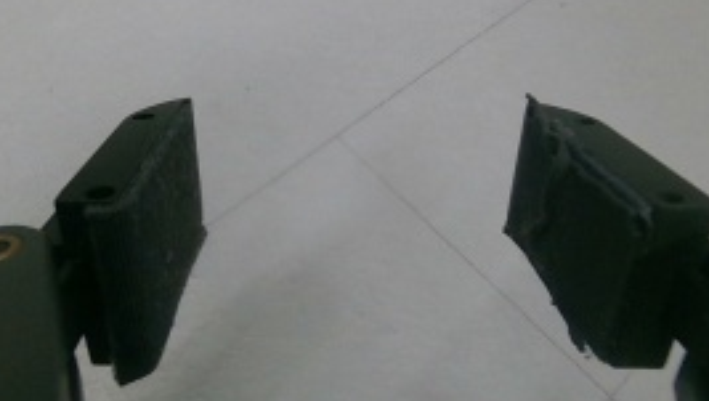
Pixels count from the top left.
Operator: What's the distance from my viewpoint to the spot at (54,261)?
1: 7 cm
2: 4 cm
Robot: 1
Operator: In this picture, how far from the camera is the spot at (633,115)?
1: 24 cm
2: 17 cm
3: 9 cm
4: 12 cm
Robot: 2
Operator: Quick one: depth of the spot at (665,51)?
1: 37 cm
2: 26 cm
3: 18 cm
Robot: 3
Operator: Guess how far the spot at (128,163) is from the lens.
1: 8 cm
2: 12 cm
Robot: 1
